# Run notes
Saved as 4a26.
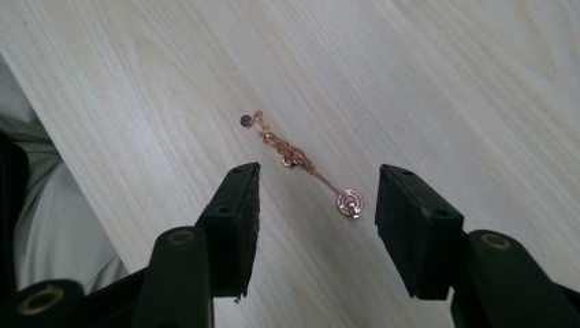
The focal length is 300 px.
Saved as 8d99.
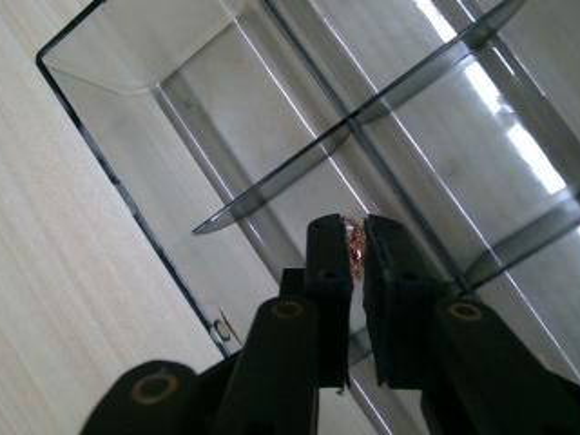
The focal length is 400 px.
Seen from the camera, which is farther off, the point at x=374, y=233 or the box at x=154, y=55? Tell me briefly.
The box at x=154, y=55, I'd say.
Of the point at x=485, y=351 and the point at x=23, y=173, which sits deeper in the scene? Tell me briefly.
That would be the point at x=23, y=173.
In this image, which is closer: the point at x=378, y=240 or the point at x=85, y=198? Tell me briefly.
The point at x=378, y=240 is closer.
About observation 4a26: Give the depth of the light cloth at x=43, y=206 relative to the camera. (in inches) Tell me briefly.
Its depth is about 10.6 in.
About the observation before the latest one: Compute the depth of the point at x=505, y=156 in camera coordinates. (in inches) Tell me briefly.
Its depth is about 5.9 in.
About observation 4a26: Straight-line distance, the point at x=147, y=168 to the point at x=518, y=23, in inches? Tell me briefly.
I get 8.3 in.
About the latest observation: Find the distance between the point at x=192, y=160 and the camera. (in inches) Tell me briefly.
6.0 in or so.
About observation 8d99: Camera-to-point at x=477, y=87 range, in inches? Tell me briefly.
About 4.9 in from the camera.
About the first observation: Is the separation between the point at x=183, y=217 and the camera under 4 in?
No.
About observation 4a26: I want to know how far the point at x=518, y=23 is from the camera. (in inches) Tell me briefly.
Around 6.1 in.
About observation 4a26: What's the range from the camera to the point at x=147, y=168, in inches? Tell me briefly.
6.2 in from the camera.
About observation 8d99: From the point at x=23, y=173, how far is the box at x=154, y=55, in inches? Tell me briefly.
Estimated: 3.0 in.
